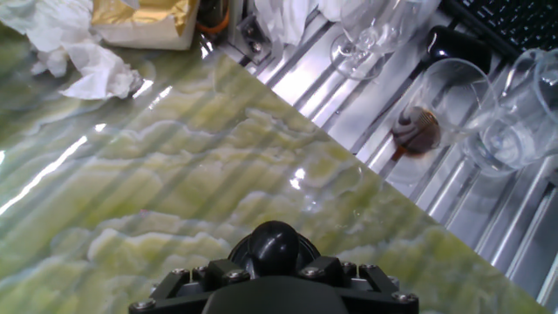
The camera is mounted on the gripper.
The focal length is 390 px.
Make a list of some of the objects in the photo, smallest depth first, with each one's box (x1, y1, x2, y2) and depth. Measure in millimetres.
1. yellow tissue package: [92, 0, 201, 50]; 376 mm
2. crumpled white tissue: [0, 0, 141, 99]; 392 mm
3. clear wine glass: [330, 0, 423, 80]; 410 mm
4. small metal bracket: [231, 13, 271, 65]; 436 mm
5. black computer mouse: [425, 26, 492, 74]; 467 mm

